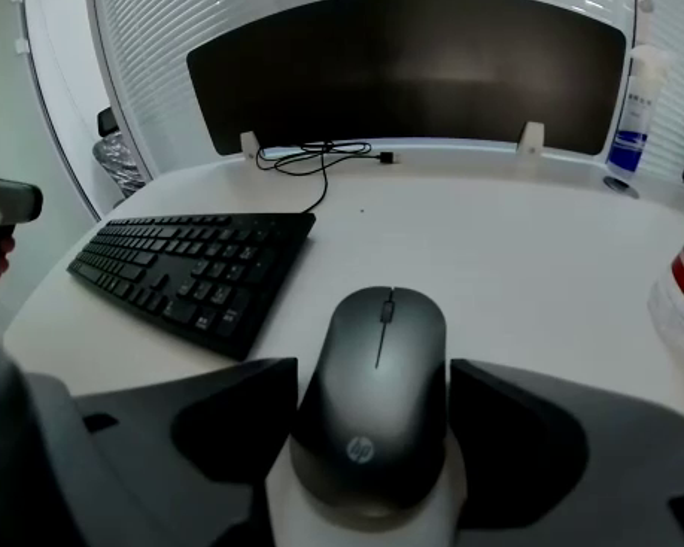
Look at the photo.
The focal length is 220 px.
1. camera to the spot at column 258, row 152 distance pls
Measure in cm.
42.0 cm
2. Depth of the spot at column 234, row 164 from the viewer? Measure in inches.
17.3 in
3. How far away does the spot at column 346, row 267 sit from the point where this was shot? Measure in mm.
168 mm
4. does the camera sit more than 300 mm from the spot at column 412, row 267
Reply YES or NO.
NO
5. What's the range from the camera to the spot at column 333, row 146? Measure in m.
0.337 m
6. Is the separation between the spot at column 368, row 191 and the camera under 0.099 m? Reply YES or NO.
NO
